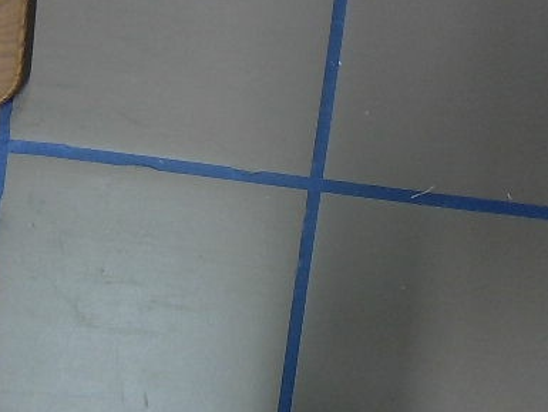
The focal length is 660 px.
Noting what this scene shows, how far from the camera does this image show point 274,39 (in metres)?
0.509

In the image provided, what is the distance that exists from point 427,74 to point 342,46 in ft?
0.221

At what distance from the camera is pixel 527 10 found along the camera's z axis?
0.518m

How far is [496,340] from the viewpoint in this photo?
1.652 feet

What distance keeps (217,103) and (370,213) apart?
143 mm

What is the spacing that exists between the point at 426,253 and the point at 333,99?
135 millimetres

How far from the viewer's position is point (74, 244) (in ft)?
1.621

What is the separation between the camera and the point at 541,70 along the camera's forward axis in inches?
20.30

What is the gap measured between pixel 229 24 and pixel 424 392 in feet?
1.032

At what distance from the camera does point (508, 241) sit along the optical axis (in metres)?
0.508

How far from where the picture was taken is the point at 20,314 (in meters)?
0.490

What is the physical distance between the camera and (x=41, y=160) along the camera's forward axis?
49.7 cm

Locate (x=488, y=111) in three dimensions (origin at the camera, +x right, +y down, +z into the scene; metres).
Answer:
(0.160, -0.069, 0.512)

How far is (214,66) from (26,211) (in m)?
0.182

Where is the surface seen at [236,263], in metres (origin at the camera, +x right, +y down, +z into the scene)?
(-0.028, 0.043, 0.499)

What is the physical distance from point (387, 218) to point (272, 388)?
155 mm

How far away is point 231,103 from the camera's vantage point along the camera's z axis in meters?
0.505

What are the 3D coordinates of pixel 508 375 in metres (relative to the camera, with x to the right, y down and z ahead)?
(0.176, 0.128, 0.503)
